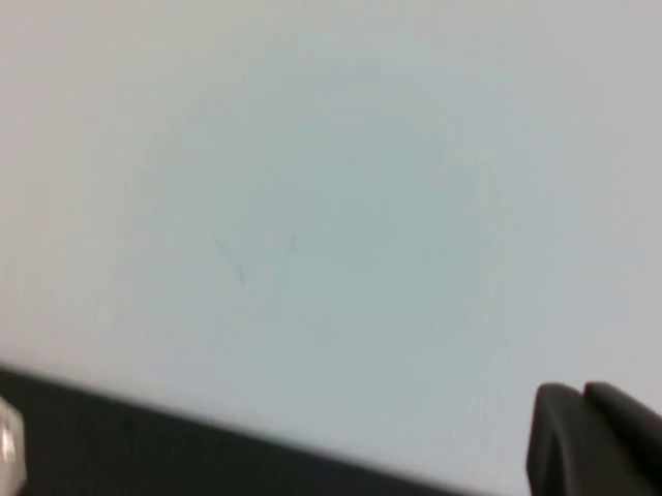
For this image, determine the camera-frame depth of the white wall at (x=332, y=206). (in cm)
52.2 cm
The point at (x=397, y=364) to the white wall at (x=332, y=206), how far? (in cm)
15.9 cm
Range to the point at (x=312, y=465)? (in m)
0.584 m
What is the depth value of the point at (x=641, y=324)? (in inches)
20.8 in
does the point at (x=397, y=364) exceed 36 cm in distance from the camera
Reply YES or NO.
YES
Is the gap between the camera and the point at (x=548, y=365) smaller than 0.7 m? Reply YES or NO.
YES
